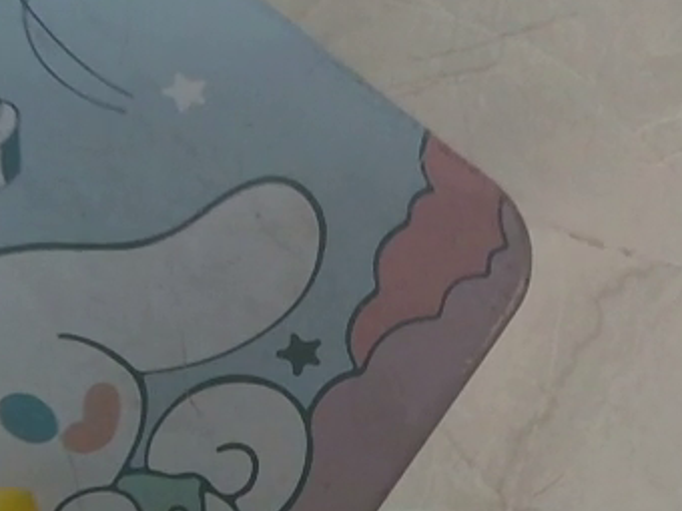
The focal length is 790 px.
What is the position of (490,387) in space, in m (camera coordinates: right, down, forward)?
(0.037, 0.032, 0.190)

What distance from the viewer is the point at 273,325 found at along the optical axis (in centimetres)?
11.2

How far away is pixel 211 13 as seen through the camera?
0.116 m

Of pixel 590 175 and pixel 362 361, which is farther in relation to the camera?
pixel 590 175

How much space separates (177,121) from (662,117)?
0.465 ft

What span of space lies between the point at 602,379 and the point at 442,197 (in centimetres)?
10.0

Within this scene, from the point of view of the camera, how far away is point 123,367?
11.1 centimetres

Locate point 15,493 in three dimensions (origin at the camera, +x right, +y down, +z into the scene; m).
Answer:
(-0.037, 0.027, 0.095)

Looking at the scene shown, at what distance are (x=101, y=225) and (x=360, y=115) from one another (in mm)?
39

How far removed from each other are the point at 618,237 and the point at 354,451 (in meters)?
0.115

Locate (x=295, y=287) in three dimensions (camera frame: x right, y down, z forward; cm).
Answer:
(-0.6, 0.4, 11.3)

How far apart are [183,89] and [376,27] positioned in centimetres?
9.7

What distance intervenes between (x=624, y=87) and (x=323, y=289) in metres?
0.129

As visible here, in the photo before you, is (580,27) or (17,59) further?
(580,27)

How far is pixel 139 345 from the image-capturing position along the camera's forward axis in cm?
11.1

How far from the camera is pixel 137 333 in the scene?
0.111 metres

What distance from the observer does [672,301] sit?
0.196 meters

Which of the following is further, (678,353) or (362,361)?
(678,353)

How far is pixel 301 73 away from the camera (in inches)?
4.58

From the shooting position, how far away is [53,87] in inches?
4.47

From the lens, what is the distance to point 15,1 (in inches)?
4.52
